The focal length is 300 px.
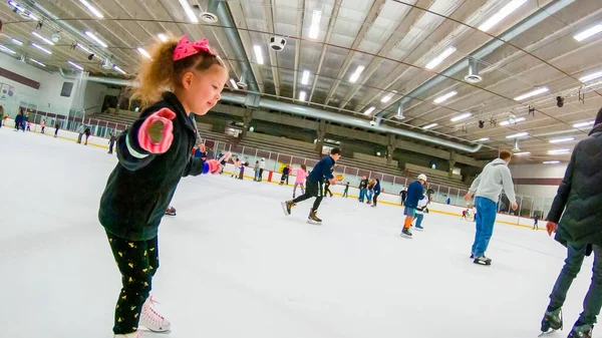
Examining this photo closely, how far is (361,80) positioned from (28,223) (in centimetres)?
1451

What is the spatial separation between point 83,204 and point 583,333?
3960 mm

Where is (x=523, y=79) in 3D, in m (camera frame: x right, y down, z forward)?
(8.52, -3.42, 11.59)

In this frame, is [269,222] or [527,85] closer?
[269,222]

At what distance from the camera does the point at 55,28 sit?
1466 centimetres

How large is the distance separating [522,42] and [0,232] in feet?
39.5

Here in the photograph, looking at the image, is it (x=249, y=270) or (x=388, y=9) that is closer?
(x=249, y=270)

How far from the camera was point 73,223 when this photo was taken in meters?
2.30

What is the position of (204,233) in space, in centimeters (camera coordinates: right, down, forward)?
(-90, 60, 282)

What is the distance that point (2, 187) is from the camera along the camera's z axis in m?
2.93

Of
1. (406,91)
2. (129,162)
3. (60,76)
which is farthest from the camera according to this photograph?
(60,76)

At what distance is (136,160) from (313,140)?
27687mm

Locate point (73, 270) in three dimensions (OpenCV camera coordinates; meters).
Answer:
(-1.14, 0.51, 1.52)

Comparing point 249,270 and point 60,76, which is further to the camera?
point 60,76

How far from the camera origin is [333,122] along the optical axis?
89.2 ft

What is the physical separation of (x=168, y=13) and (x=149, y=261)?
13.5 m

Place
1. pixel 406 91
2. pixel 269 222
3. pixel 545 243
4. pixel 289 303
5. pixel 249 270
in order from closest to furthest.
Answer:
pixel 289 303 → pixel 249 270 → pixel 269 222 → pixel 545 243 → pixel 406 91

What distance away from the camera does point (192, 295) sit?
58.9 inches

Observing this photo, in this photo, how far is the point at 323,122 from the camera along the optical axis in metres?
26.0

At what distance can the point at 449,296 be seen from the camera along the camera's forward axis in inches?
86.7

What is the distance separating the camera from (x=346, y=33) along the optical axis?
427 inches

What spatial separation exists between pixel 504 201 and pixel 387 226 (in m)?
21.0

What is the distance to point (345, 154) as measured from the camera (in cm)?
2761
